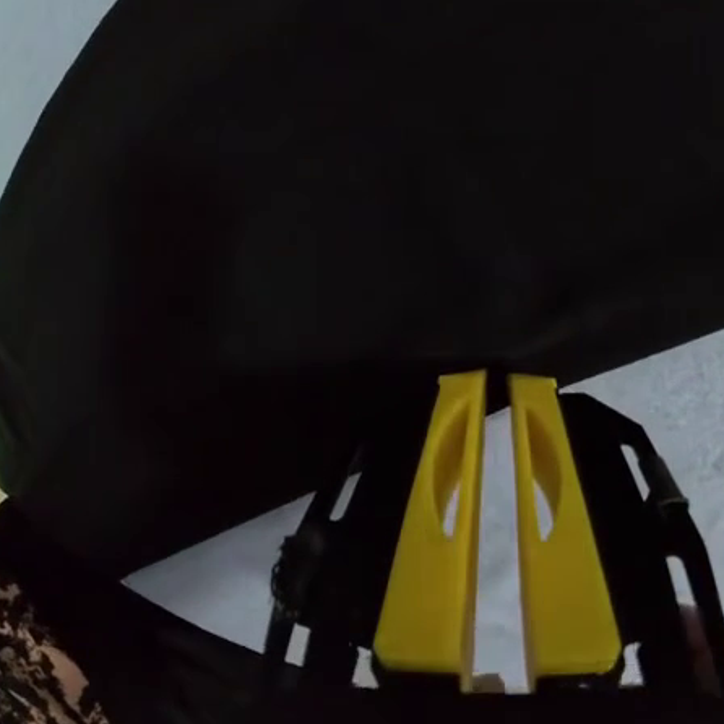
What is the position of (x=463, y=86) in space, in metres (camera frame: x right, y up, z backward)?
(0.028, 0.091, -0.132)

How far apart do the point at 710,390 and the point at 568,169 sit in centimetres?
10.7

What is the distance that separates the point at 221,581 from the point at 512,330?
0.232 m

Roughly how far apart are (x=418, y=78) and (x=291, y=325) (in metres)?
0.101

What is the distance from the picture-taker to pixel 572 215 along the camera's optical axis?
5.41 inches

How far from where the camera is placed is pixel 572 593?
60 millimetres

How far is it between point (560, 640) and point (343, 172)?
5.93 inches

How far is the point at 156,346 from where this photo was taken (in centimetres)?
20.3

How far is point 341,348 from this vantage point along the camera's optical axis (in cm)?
17.9

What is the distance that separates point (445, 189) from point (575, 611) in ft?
0.435

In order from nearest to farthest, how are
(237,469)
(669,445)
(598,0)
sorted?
1. (598,0)
2. (669,445)
3. (237,469)

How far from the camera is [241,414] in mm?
204

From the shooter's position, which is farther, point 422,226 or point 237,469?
point 237,469

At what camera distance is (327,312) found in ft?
0.572

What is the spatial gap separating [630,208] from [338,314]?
0.113m

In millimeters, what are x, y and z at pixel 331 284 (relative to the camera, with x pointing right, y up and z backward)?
(-12, 28, -170)

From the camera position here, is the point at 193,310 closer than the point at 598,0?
No

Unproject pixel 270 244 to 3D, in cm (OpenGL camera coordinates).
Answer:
(-3.6, 4.4, -17.1)

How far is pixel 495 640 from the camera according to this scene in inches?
9.08

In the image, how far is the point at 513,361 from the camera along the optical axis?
0.157 m

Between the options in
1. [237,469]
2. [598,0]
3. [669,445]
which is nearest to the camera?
[598,0]

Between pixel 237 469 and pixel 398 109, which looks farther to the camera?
pixel 237 469

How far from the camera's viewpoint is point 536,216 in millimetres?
141
